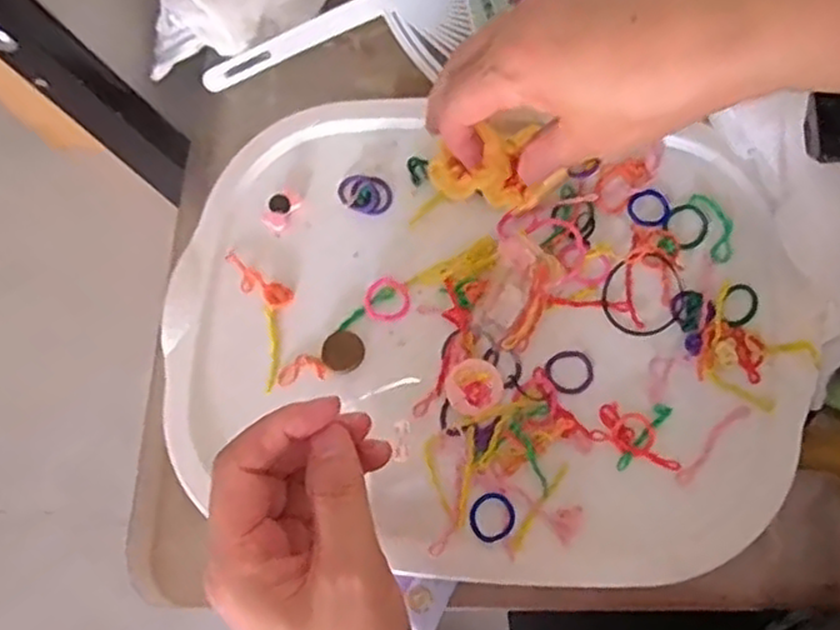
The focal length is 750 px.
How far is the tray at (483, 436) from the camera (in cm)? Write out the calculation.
Opposite edges: (162, 347), (820, 347)
Physical span ≈ 32.7 cm
Span in the image = 820 - 162 = 658 px
Depth = focal length × physical span / span in the image = 750 × 32.7 / 658 = 37.3 cm
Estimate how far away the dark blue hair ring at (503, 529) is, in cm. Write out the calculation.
Opposite edges: (492, 492), (492, 543)
Physical span ≈ 2.4 cm
Span in the image = 543 - 492 = 51 px
Depth = focal length × physical span / span in the image = 750 × 2.4 / 51 = 35.3 cm
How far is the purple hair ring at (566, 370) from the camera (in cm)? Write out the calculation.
Opposite edges: (544, 371), (593, 371)
Physical span ≈ 2.4 cm
Span in the image = 593 - 544 = 49 px
Depth = focal length × physical span / span in the image = 750 × 2.4 / 49 = 36.7 cm
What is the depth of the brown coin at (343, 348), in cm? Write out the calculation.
Opposite edges: (321, 350), (365, 350)
Physical span ≈ 2.2 cm
Span in the image = 365 - 321 = 44 px
Depth = focal length × physical span / span in the image = 750 × 2.2 / 44 = 37.5 cm
